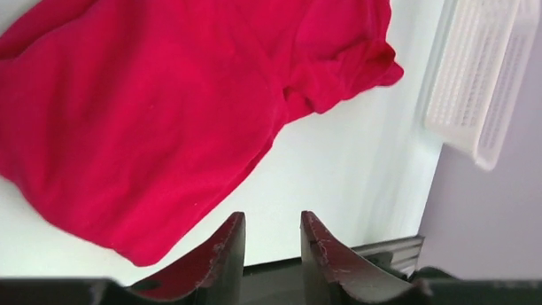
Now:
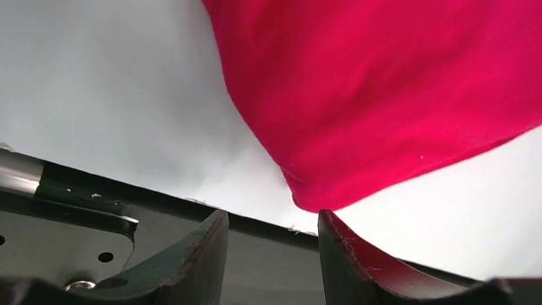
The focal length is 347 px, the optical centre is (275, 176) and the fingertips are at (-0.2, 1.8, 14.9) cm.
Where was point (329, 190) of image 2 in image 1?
[148, 247]
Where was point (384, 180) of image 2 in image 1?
[182, 226]
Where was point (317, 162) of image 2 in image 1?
[129, 235]
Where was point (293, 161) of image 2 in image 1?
[112, 241]
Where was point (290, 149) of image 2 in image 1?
[104, 236]
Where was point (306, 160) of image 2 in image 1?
[121, 237]
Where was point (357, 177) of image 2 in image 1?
[162, 232]
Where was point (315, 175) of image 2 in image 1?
[133, 243]
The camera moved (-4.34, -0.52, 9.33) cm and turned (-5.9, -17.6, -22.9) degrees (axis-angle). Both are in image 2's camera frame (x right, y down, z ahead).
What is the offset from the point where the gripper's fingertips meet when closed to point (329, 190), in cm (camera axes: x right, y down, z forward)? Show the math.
Same point in image 1: (148, 247)
Lens distortion: small
With the camera's turn undone = (148, 247) rotated by (5.9, 17.6, 22.9) degrees = (249, 177)
Parallax in x = 249 - 329 = -80 px
Pixels from centre = 249 - 275 = -26 px
Depth = (focal length · move right - pixels from centre · move ahead) / parallax = (347 · (-4.34) - (-26) · 9.33) / (-80) = (-1505.98 - (-242.58)) / (-80) = -1263.4 / (-80) = 15.8 cm
Right of the camera = (x - centre x) · depth / focal length = (329 - 275) · 15.8 / 347 = 2.5 cm
Down from the camera = (y - centre y) · depth / focal length = (190 - 176) · 15.8 / 347 = 0.6 cm
From the fingertips = (right, down, depth) - fingertips = (2.5, 0.6, 15.8) - (-0.2, 1.8, 14.9) = (2.7, -1.2, 0.9) cm
Is that point where the fingertips would close? maybe
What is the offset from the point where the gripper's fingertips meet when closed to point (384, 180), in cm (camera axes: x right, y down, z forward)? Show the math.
Same point in image 1: (182, 226)
Lens distortion: small
With the camera's turn undone = (182, 226) rotated by (5.9, 17.6, 22.9) degrees = (284, 172)
Parallax in x = 284 - 384 = -100 px
Pixels from centre = 284 - 275 = 9 px
Depth = (focal length · move right - pixels from centre · move ahead) / parallax = (347 · (-4.34) - 9 · 9.33) / (-100) = (-1505.98 - 83.97) / (-100) = -1589.95 / (-100) = 15.9 cm
Right of the camera = (x - centre x) · depth / focal length = (384 - 275) · 15.9 / 347 = 5.0 cm
Down from the camera = (y - centre y) · depth / focal length = (180 - 176) · 15.9 / 347 = 0.2 cm
From the fingertips = (right, down, depth) - fingertips = (5.0, 0.2, 15.9) - (-0.2, 1.8, 14.9) = (5.2, -1.6, 1.0) cm
Is that point where the fingertips would close? no
